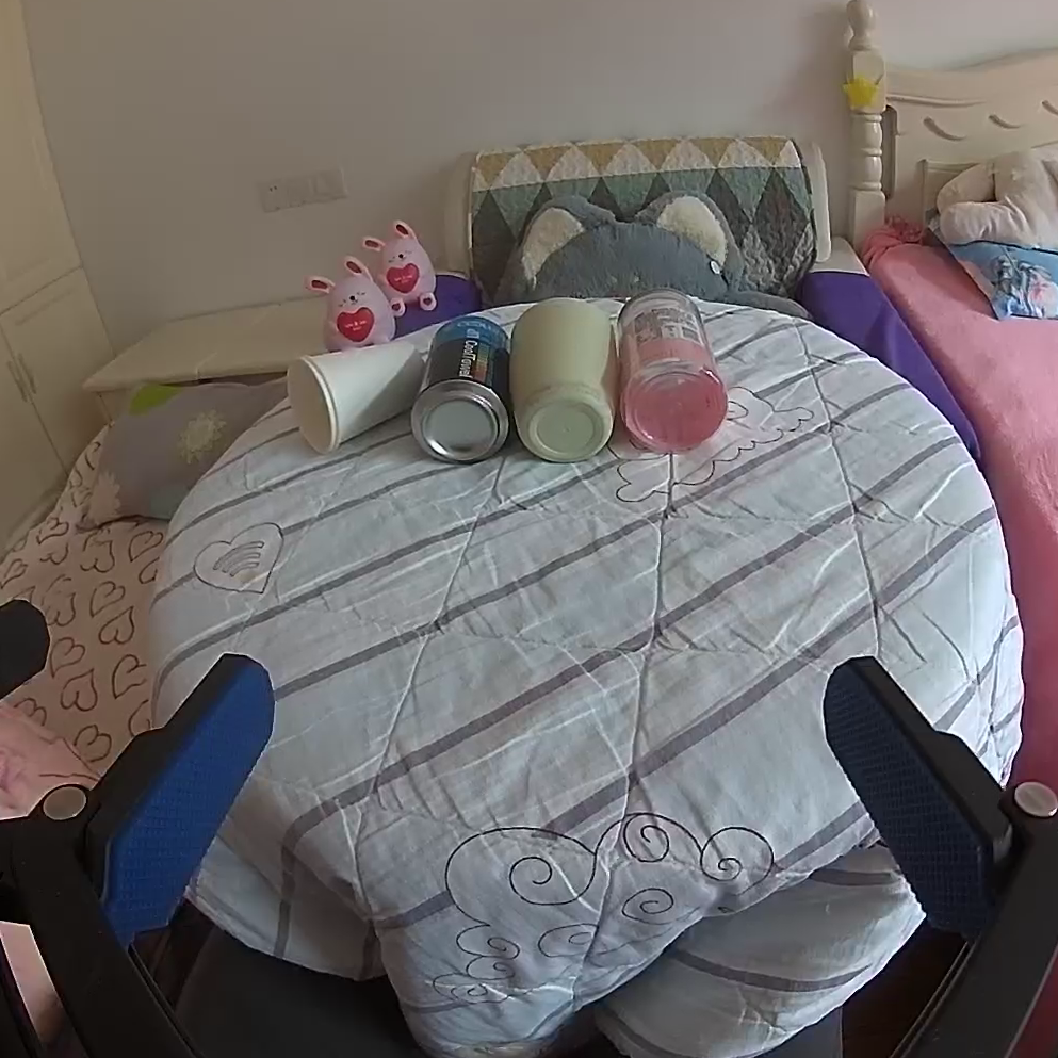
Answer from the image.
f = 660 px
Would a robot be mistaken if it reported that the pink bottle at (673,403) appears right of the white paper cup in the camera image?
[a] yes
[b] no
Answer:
b
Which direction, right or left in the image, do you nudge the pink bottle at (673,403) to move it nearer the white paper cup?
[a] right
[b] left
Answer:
b
